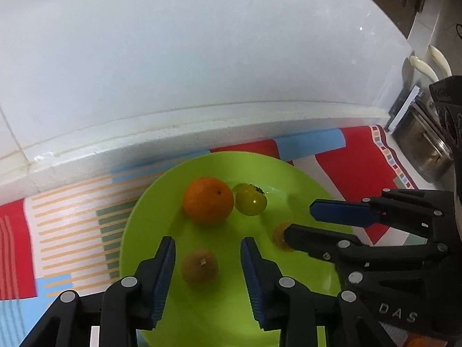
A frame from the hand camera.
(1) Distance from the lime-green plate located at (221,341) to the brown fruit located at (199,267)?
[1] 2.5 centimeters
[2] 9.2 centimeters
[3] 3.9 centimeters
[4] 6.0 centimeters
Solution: 4
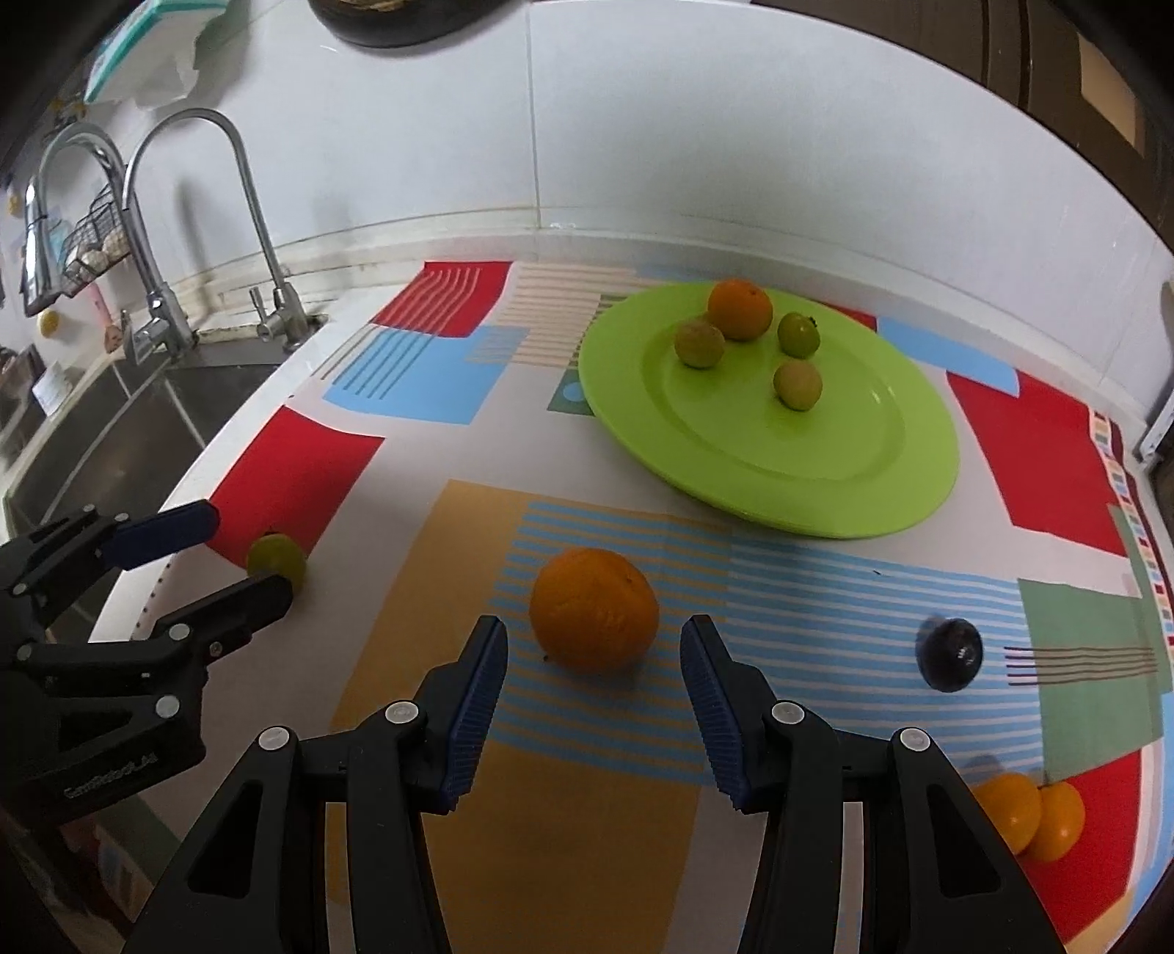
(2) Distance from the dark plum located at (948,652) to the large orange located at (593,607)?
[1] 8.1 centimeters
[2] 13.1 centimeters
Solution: 2
